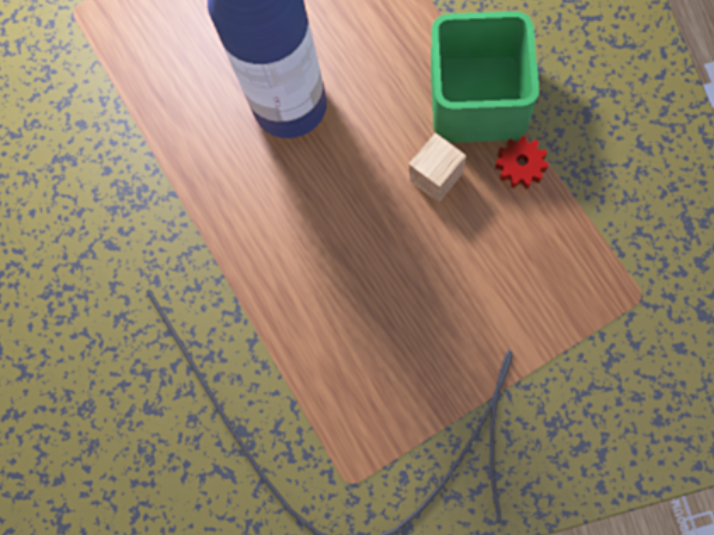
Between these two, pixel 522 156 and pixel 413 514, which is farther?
pixel 522 156

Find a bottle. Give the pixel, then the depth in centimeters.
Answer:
(263, 24), 63.8 centimeters

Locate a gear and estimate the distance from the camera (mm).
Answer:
(516, 170), 789 mm

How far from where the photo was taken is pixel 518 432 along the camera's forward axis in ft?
2.44

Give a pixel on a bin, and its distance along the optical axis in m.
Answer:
(483, 73), 0.829 m

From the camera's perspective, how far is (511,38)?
79.8 cm

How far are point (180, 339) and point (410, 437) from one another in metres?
0.23

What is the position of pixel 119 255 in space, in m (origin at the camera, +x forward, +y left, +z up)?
(0.811, 0.226, 0.012)

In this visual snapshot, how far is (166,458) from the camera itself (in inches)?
29.89

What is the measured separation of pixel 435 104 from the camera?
759mm

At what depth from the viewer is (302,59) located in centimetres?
70.6

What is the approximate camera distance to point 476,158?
2.657 ft

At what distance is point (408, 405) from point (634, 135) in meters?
0.34

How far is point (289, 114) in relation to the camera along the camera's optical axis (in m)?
0.78

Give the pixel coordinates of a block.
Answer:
(436, 167)

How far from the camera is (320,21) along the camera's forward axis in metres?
0.86

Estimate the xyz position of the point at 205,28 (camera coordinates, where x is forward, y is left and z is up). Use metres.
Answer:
(0.867, 0.156, 0.247)

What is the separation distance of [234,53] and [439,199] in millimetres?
239

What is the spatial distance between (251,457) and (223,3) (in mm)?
386
